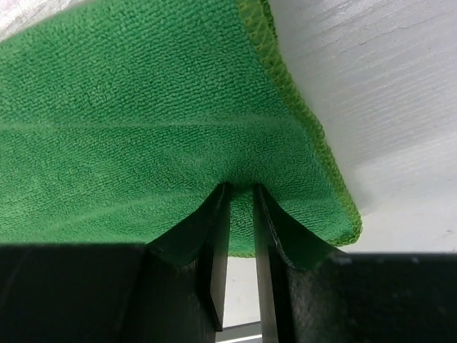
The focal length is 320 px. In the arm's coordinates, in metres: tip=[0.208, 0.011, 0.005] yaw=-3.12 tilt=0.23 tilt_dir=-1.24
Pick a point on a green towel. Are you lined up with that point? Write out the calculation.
Green towel: pixel (152, 94)
Spot straight below the gripper: (240, 190)
Offset right in the picture ≈ -0.030 m
Offset up in the picture ≈ 0.053 m
Picture right, in the arm's axes = (cos(yaw), sin(yaw)) = (cos(-3.12), sin(-3.12)) = (-1.000, -0.022)
Picture up, in the arm's axes = (-sin(yaw), cos(yaw)) = (0.022, -1.000)
Move = offset right × picture right + offset up × picture up = -0.030 × (-1.000, -0.022) + 0.053 × (0.022, -1.000) = (0.031, -0.052) m
Target = tip + move = (0.208, 0.011) + (0.031, -0.052) = (0.239, -0.041) m
Length of the move = √(0.031² + (-0.052)²) = 0.061 m
Lined up (within 0.02 m)? 0.061 ≥ 0.02, so no
